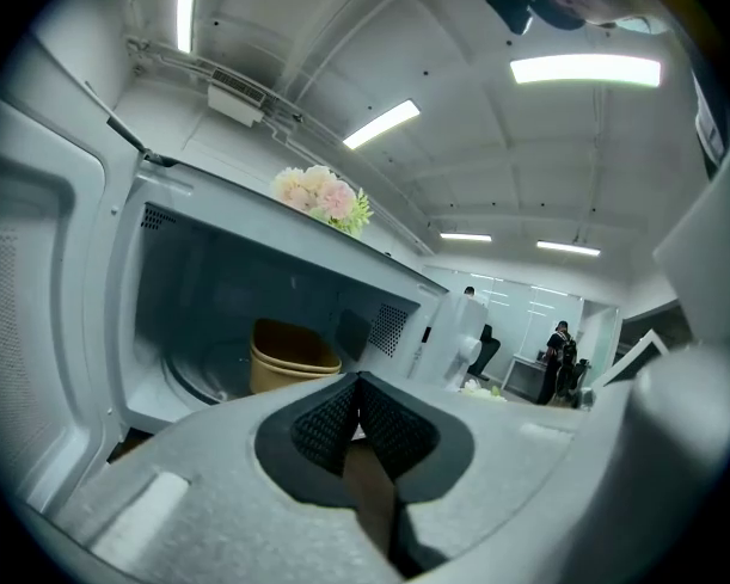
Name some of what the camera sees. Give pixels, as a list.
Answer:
- tan paper container [293,356]

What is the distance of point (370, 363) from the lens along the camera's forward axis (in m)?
0.26

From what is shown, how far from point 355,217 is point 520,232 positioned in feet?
17.34

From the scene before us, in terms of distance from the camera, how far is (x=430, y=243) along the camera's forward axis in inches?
199.13

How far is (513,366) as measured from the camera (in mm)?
2999

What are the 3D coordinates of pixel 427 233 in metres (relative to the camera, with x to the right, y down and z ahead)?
(1.799, -1.686, 4.893)

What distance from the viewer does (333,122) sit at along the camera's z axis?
2.38 meters

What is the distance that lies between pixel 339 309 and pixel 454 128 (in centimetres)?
342.0

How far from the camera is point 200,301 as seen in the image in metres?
0.27

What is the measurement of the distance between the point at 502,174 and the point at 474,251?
92.09 inches

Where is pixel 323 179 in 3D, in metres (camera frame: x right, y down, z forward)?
(-0.049, -0.131, 0.186)

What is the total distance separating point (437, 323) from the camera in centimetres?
24.0

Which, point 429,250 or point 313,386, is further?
point 429,250

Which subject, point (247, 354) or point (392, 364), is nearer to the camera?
point (392, 364)

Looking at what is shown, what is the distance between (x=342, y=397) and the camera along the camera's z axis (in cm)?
8.7

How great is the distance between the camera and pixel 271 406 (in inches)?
2.60

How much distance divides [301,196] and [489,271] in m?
5.15

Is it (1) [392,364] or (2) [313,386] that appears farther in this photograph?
(1) [392,364]
